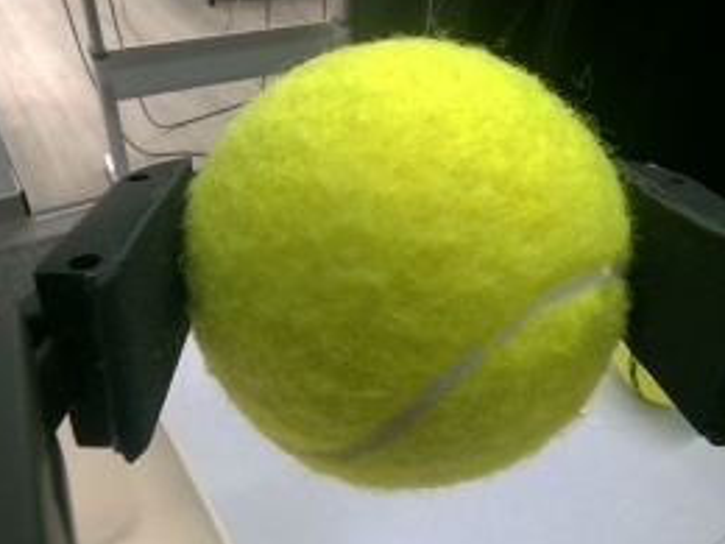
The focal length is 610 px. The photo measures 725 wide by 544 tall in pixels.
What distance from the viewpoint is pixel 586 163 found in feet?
0.284

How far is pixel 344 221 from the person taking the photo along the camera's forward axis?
78 millimetres

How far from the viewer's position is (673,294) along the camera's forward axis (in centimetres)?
9.2

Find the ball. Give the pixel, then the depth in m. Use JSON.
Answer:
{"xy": [402, 260], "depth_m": 0.077}

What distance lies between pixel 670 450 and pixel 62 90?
8.739ft

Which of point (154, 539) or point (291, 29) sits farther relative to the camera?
point (291, 29)

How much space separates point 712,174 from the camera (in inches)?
51.76

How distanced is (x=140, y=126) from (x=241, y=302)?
232.8cm

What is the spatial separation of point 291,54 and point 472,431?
205.4 cm

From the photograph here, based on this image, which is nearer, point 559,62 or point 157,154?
point 559,62

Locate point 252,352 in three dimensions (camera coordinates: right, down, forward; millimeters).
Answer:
(-16, 12, 88)

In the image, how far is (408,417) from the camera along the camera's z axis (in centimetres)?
8.3

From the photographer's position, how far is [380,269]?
0.077 meters

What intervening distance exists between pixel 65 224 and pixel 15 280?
0.253 metres

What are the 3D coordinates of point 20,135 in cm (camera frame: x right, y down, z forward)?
(-121.4, -48.6, 211.8)

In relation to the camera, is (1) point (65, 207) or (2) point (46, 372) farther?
(1) point (65, 207)

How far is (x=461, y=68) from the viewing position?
8.6 cm

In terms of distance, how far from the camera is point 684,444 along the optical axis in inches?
15.20
